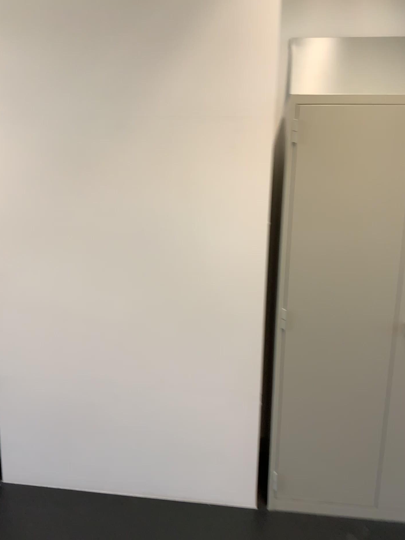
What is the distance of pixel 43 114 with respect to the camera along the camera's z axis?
2012 millimetres

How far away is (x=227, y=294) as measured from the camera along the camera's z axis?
207cm

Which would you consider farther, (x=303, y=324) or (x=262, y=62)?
(x=303, y=324)

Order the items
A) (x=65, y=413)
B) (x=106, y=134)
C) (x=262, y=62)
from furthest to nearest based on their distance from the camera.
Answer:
(x=65, y=413), (x=106, y=134), (x=262, y=62)

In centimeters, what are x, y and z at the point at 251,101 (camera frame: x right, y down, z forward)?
(20, -69, 189)

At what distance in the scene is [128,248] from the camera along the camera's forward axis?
2082 millimetres

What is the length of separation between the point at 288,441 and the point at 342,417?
0.27 m

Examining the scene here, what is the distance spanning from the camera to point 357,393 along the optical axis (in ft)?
6.79

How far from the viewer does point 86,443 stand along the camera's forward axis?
90.5 inches

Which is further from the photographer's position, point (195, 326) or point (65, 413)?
point (65, 413)

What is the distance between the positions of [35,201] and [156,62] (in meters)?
0.81

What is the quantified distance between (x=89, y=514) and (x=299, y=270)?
1.49m

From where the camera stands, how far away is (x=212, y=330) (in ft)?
6.93

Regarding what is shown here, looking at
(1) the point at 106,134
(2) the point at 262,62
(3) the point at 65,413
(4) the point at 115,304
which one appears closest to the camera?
(2) the point at 262,62

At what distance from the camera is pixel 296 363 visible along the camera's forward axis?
2.07 m

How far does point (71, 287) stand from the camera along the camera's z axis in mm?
2150

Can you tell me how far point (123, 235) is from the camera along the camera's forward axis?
2074 millimetres

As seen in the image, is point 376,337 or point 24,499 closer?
point 376,337

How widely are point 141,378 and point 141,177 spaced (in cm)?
94

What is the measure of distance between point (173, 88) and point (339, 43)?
0.92 meters

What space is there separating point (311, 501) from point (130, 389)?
1.01 meters

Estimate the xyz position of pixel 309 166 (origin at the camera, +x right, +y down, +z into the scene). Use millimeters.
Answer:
(443, -427, 1905)

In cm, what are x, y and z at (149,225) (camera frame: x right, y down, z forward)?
(-23, -20, 205)
